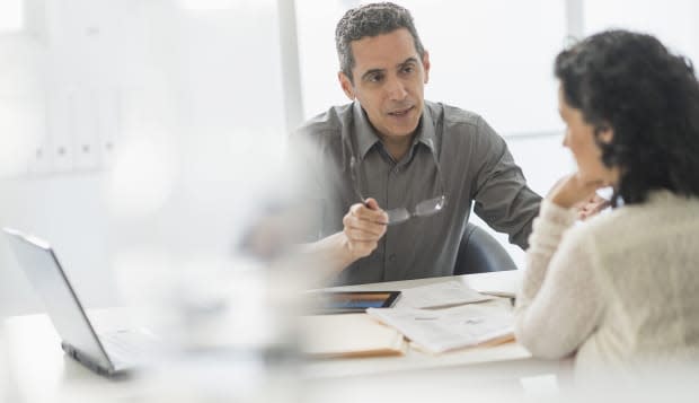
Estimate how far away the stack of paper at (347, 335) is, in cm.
209.3
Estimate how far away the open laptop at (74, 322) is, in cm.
198.5
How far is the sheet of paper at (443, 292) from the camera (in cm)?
228.8
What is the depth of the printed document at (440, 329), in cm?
213.9
